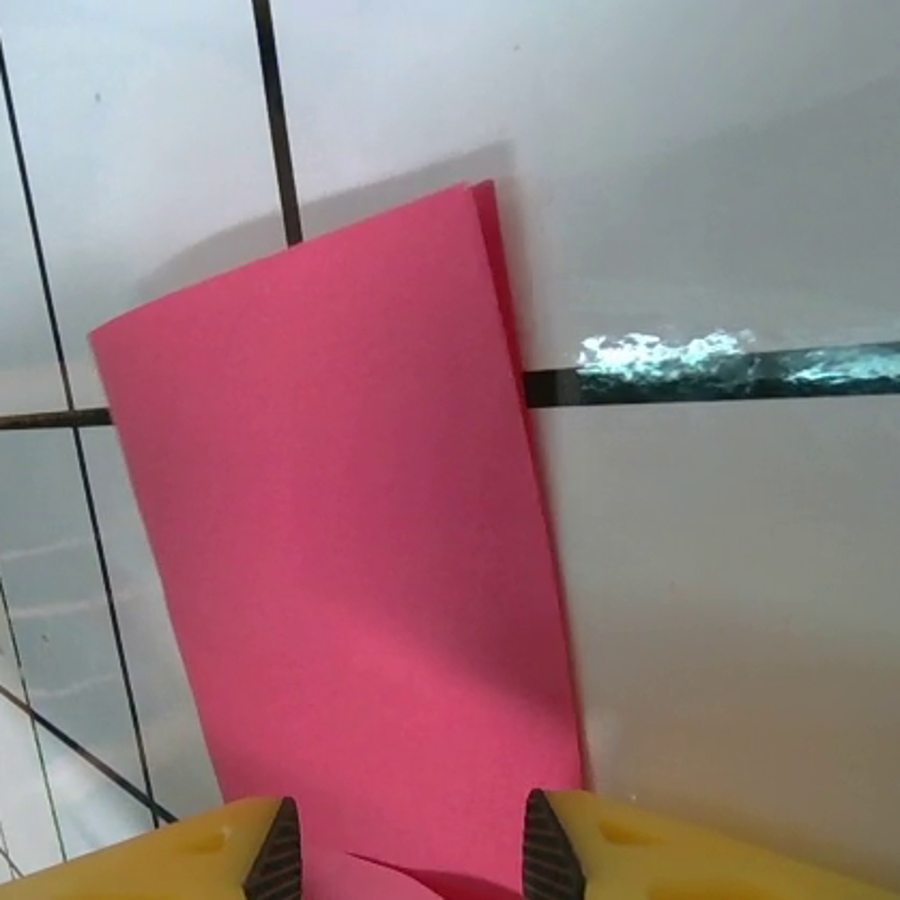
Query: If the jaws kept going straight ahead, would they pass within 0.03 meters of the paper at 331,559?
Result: yes
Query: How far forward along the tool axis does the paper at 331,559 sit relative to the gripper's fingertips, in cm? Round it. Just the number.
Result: 4
